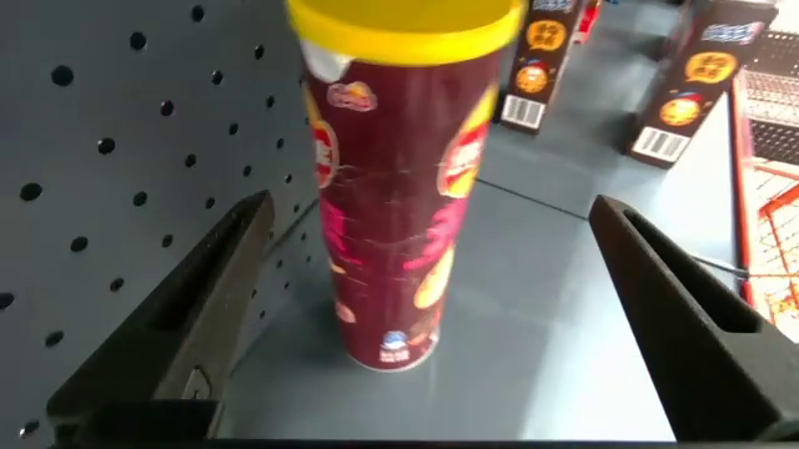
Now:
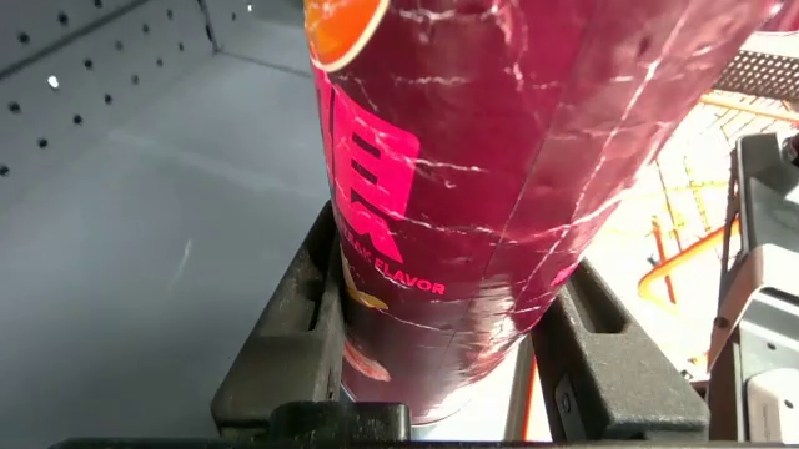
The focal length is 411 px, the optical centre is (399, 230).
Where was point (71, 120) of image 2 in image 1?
hidden
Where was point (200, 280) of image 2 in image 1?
[467, 418]
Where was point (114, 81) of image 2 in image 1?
hidden
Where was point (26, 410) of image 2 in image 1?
out of view
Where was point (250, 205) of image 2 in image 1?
[489, 340]
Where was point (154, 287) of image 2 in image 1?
[431, 422]
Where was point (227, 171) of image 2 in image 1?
[462, 301]
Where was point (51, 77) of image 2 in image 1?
hidden
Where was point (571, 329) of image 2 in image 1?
on the gripper
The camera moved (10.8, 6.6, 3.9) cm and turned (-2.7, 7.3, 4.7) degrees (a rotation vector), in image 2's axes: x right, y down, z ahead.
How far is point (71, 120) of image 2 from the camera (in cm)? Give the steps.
Same point in image 1: hidden, so can't triangulate
Depth ≈ 21.3 cm
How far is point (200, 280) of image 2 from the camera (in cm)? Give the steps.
Same point in image 1: (467, 418)
Lens distortion: small
Corrected for the turn = (467, 418) rotated by (2.7, -7.3, -4.7) degrees = (427, 389)
Disparity in x = 427 − 200 = 227 px
Pixels from centre = 427 − 399 = 28 px
Depth = (focal length × move right − pixels from centre × move ahead) ÷ disparity = (411 × 10.8 − 28 × 3.9) ÷ 227 = (4438.8 − 109.2) ÷ 227 = 4329.6 ÷ 227 = 19.1 cm
